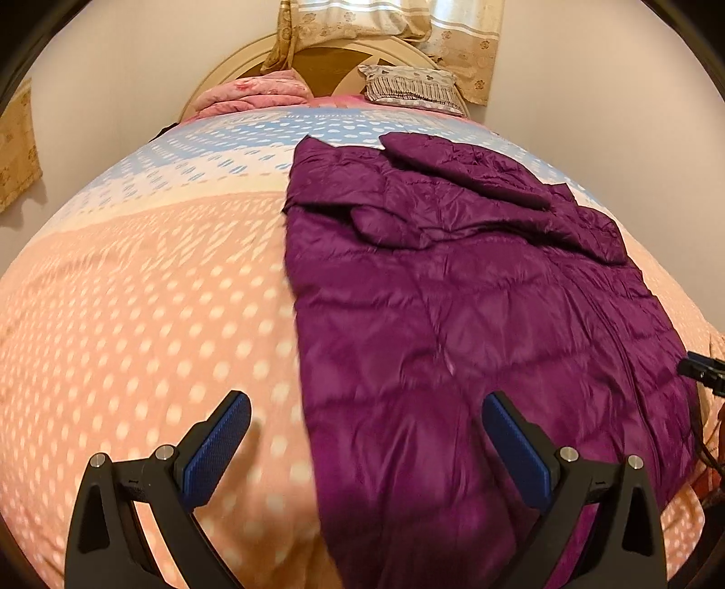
**From where the camera stands, is point (554, 447) or point (452, 406) closer? Reply in plain English.**
Point (554, 447) is the nearer one.

**Point (264, 424) is how far from the camera? [cm] Reply in plain English.**
12.5 centimetres, roughly.

**How much more depth does point (465, 90) have than point (413, 166)? [cm] Reply in plain English.**
Roughly 97.0 centimetres.

**Point (397, 456) from point (413, 166), distance? [cm] Reply in plain English.**
~31.3 centimetres

**Give me the range from the camera to point (427, 427). [cm] Reply in plain English.**
Looks like 12.0 centimetres.

**Does point (397, 456) fall at a range of less than 20 centimetres from the camera? Yes or no?**
yes

**Say how far point (465, 90) is from point (452, 406). [cm] Reply in plain English.**
About 194.4 centimetres.

